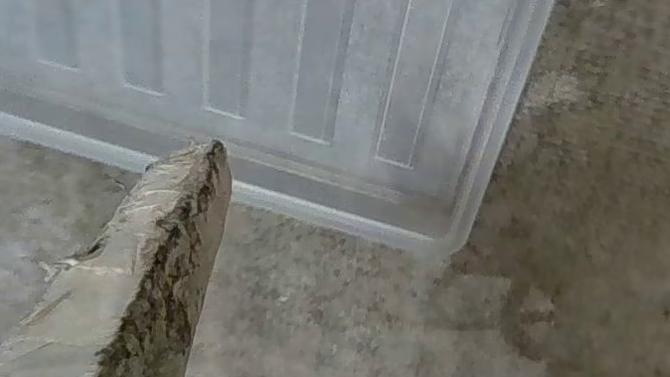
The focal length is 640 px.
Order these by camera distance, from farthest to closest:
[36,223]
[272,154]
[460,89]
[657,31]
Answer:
[36,223] > [272,154] > [460,89] > [657,31]

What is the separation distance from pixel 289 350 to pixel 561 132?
6.81 inches

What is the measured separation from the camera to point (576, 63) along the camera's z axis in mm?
193

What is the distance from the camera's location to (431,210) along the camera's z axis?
9.49 inches

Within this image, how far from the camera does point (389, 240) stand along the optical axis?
25.6 cm

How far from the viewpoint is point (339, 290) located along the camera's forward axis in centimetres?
28.0

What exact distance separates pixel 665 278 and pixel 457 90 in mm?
108

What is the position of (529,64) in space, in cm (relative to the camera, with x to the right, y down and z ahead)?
(6.2, -4.0, 19.8)

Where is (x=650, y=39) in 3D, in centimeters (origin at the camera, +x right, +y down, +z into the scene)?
(9.4, -4.5, 18.2)

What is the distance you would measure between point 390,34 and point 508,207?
7.6 centimetres

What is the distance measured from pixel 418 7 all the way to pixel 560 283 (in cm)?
12.1

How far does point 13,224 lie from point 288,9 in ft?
0.60

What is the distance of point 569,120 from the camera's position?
0.670ft

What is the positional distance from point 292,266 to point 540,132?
0.402 feet

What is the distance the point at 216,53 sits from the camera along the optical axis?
0.23m

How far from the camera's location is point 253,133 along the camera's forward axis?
0.24 metres

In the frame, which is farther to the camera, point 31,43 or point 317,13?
point 31,43

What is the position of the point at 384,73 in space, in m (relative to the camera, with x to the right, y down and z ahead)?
(0.017, -0.039, 0.216)

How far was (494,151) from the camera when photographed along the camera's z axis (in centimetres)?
21.9

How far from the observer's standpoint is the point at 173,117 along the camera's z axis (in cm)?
25.2

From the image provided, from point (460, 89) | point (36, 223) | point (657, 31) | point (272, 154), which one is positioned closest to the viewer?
point (657, 31)

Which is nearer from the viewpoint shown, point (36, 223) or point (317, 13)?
point (317, 13)
